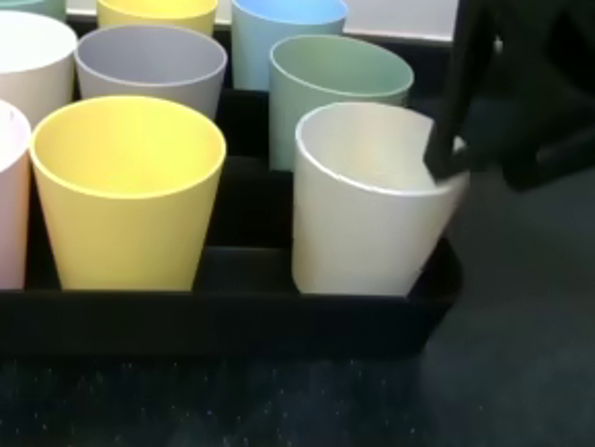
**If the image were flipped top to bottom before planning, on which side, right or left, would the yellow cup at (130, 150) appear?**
left

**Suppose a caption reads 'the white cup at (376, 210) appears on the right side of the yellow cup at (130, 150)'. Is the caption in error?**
no

